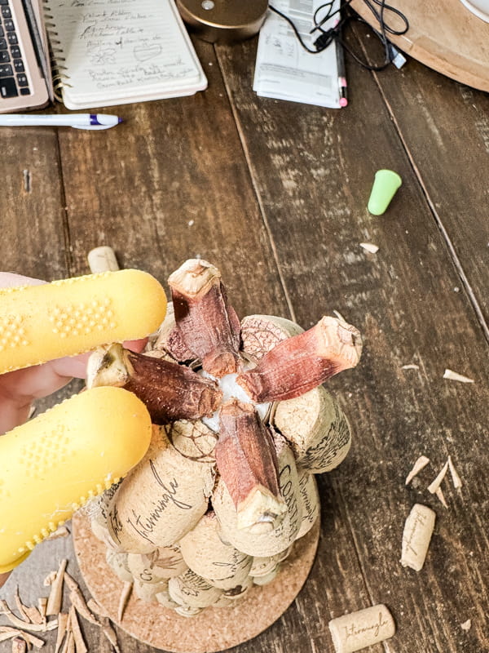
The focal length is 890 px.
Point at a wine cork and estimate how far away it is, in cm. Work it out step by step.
Position in the image: (160, 499)
Opposite edges: (124, 549), (187, 459)
Span in the image = √((187 − 124)² + (549 − 459)²) = 110 px
Physical span ≈ 4.1 cm
Distance from the camera = focal length × physical span ÷ span in the image = 890 × 4.1 ÷ 110 = 33.2 cm
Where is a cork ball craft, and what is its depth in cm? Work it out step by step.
Position in the image: (222, 446)
Opposite edges: (178, 612), (256, 316)
Span in the image = √((256 − 178)² + (612 − 316)²) = 306 px
Physical span ≈ 11.3 cm
Distance from the camera = focal length × physical span ÷ span in the image = 890 × 11.3 ÷ 306 = 32.9 cm
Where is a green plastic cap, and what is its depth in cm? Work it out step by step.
Position in the image: (383, 191)
Opposite edges: (373, 215), (391, 170)
Span in the image = √((391 − 373)² + (215 − 170)²) = 48 px
Physical span ≈ 2.8 cm
Distance from the camera = focal length × physical span ÷ span in the image = 890 × 2.8 ÷ 48 = 51.9 cm
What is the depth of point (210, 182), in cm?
51.8
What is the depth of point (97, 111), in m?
0.532
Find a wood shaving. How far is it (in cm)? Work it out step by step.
Position in the image: (56, 591)
Opposite edges: (50, 615), (65, 558)
Span in the image = √((65 − 50)² + (615 − 558)²) = 59 px
Physical span ≈ 2.8 cm
Distance from the camera = focal length × physical span ÷ span in the image = 890 × 2.8 ÷ 59 = 42.2 cm
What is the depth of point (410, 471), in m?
0.453
